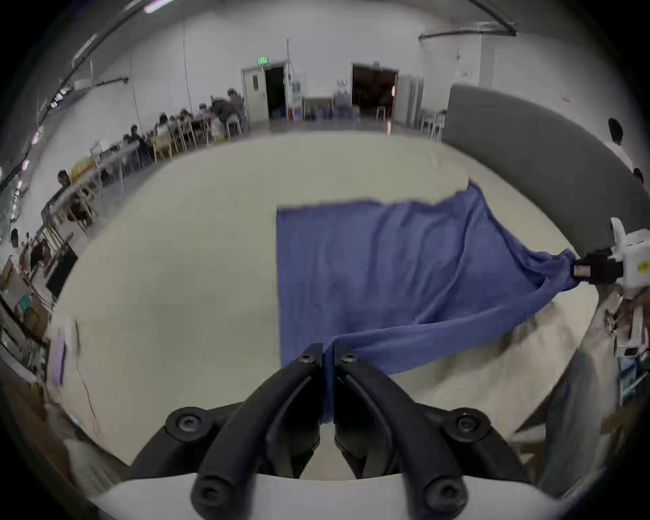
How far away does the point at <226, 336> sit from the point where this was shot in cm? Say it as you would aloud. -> twenty-one centimetres
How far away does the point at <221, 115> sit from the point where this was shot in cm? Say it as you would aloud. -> three hundred eight centimetres
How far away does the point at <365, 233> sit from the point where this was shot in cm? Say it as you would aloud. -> thirty-three centimetres
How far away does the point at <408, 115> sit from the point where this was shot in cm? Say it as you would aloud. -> four hundred seventy-one centimetres
